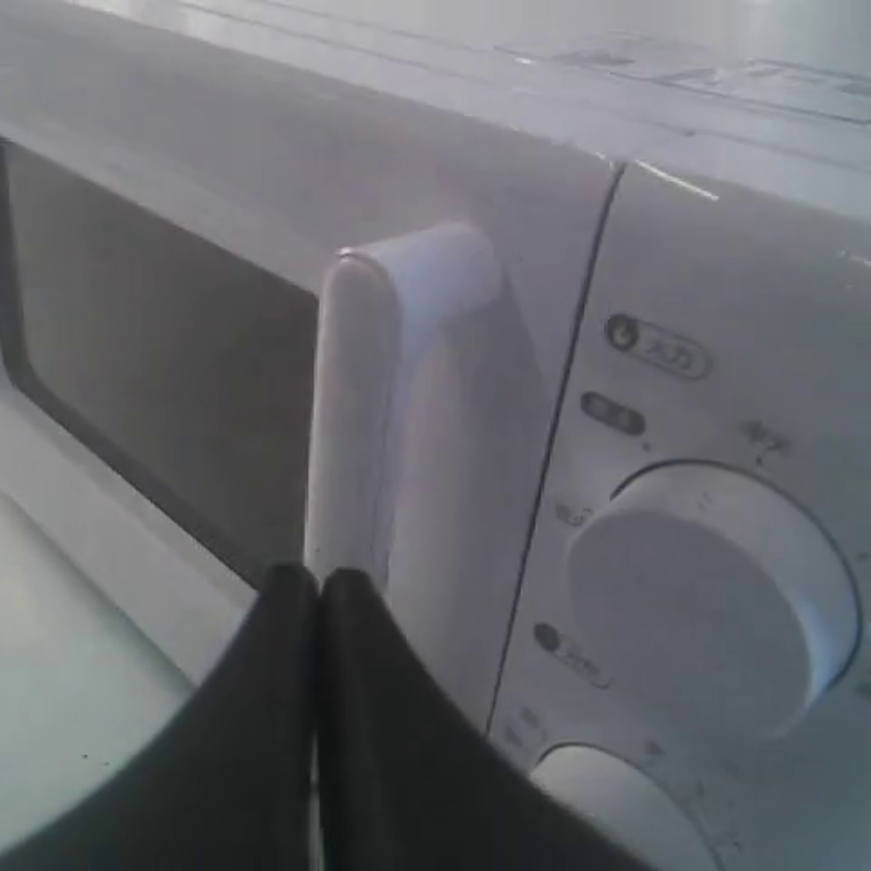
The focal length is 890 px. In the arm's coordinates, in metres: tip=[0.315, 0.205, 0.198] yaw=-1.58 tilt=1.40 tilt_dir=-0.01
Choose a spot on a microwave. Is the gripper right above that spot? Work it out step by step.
Microwave: at (494, 307)
Spot straight below the gripper: below the image
Gap right in the image ≈ 0.032 m
Gap up in the image ≈ 0.060 m
Image right, in the arm's axes = (cos(yaw), sin(yaw)) = (cos(-1.58), sin(-1.58)) = (-0.009, -1.000)
Image up, in the arm's axes = (-sin(yaw), cos(yaw)) = (1.000, -0.009)
Move = gap right · image right + gap up · image up = 0.032 · (-0.009, -1.000) + 0.060 · (1.000, -0.009) = (0.060, -0.033) m
New position = tip + move = (0.315, 0.205) + (0.060, -0.033) = (0.375, 0.172) m
Length of the move = √(0.060² + (-0.033)²) = 0.068 m
Lined up (within 0.02 m)? 0.068 ≥ 0.02, so no
